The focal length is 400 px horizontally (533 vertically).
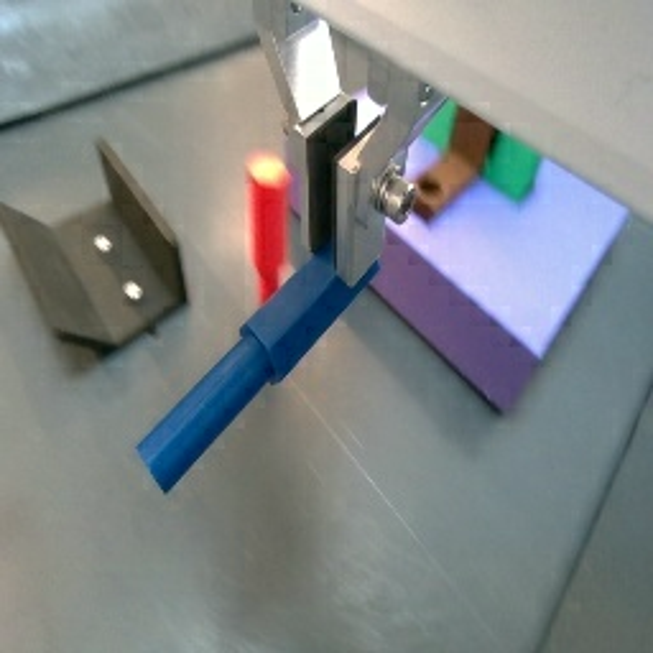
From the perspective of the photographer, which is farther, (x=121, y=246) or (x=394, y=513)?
(x=121, y=246)

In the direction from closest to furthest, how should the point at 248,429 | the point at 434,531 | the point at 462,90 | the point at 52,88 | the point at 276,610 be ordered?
the point at 462,90 < the point at 276,610 < the point at 434,531 < the point at 248,429 < the point at 52,88

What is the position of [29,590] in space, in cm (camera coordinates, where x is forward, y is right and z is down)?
(20.0, -14.7, 10.1)

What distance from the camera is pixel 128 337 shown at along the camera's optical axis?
0.277 meters

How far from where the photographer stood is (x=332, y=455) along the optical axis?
253 millimetres

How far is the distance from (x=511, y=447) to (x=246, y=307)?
0.204 metres

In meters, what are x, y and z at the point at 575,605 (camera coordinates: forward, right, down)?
(0.208, 0.135, 0.111)

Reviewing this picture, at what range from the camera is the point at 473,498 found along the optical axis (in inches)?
9.71

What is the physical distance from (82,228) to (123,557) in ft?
0.694

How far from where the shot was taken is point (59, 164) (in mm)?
378

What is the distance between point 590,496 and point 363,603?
0.160 meters

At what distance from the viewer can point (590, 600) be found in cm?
20.6

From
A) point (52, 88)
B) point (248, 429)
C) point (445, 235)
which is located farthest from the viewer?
point (52, 88)

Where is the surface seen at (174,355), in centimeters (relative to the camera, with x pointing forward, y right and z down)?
(28.0, -10.2, 1.6)

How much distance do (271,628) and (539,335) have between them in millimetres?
200

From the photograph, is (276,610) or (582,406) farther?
(582,406)

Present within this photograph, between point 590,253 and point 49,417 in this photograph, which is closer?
point 49,417

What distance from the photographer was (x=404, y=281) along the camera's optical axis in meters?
0.297

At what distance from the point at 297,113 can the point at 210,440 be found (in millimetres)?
87

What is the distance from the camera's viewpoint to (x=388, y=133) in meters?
0.108

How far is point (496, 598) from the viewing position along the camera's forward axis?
218mm

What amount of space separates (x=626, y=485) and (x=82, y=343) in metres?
0.348

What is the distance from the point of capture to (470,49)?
6.6 centimetres
